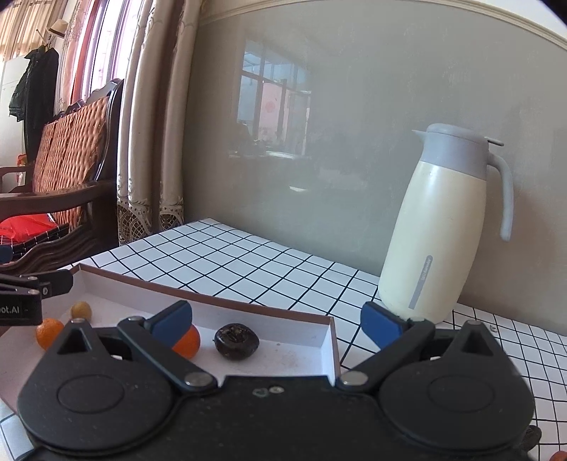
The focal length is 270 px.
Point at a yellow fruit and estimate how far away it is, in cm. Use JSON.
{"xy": [80, 311], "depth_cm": 23.6}
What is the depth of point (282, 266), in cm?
46.1
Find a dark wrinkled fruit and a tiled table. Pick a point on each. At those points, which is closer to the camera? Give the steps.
Dark wrinkled fruit: at (236, 341), depth ~ 24.7 cm
Tiled table: at (248, 262), depth ~ 45.9 cm
Compare the depths: 24.7 < 45.9
Closer to the camera: dark wrinkled fruit
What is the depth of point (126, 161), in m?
0.574
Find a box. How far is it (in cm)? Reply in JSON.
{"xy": [213, 301], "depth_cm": 27.6}
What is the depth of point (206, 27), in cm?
53.5
